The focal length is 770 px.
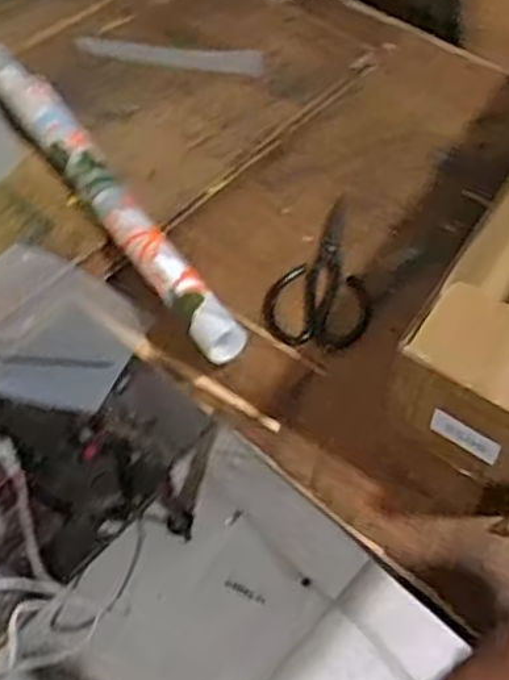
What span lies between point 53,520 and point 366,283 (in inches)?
30.45

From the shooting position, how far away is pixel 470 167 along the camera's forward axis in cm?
91.6

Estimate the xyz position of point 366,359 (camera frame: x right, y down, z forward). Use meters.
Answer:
(0.112, 0.018, 0.776)

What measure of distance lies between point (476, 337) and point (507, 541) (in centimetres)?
19.6

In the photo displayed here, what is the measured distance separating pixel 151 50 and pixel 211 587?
36.44 inches

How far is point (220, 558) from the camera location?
4.812 ft

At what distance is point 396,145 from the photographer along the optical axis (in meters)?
0.909

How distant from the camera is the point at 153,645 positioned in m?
1.425

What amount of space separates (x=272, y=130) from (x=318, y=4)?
30.0cm

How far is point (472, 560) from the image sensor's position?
677 mm

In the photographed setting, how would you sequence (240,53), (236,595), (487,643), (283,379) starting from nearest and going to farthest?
(487,643) < (283,379) < (240,53) < (236,595)

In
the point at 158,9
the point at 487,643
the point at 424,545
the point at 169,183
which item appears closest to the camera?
the point at 487,643

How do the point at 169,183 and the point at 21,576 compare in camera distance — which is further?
the point at 21,576

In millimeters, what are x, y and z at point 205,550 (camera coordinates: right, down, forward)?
(-81, 367, 1479)

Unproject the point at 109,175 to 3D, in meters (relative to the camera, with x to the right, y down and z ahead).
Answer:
(-0.158, -0.182, 0.855)

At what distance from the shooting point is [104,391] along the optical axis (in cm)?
80.4

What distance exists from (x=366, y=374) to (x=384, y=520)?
141 millimetres

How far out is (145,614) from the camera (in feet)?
4.725

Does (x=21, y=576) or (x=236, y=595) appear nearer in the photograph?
(x=21, y=576)

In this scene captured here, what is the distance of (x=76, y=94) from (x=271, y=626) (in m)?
0.946

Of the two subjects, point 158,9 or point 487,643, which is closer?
point 487,643

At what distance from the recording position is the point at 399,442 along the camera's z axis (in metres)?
0.729

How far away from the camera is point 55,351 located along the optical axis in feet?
2.606
